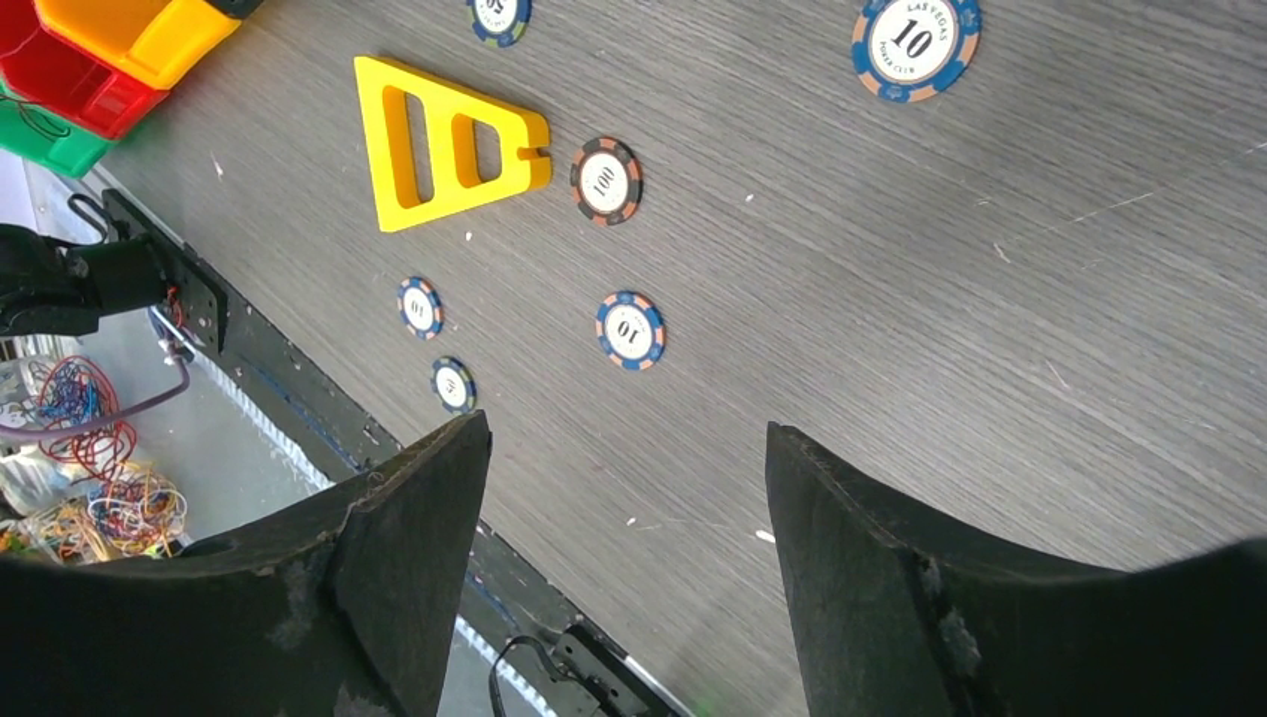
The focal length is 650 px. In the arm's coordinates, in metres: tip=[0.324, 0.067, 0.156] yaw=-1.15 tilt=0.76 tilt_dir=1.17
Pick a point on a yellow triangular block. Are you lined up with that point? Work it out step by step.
Yellow triangular block: at (454, 105)
Spot straight below the gripper: (823, 300)
Offset right in the image ≈ -0.189 m
Offset up in the image ≈ 0.076 m
Image right, in the arm's axes = (cos(yaw), sin(yaw)) = (cos(-1.15), sin(-1.15)) = (0.408, -0.913)
Image up, in the arm's axes = (-sin(yaw), cos(yaw)) = (0.913, 0.408)
Move = offset right · image right + offset up · image up = -0.189 · (0.408, -0.913) + 0.076 · (0.913, 0.408) = (-0.008, 0.204) m
Goal = tip + move = (0.324, 0.067) + (-0.008, 0.204) = (0.316, 0.271) m
Distance to move = √((-0.008)² + 0.204²) = 0.204 m
Lined up (within 0.02 m)? 0.204 ≥ 0.02, so no
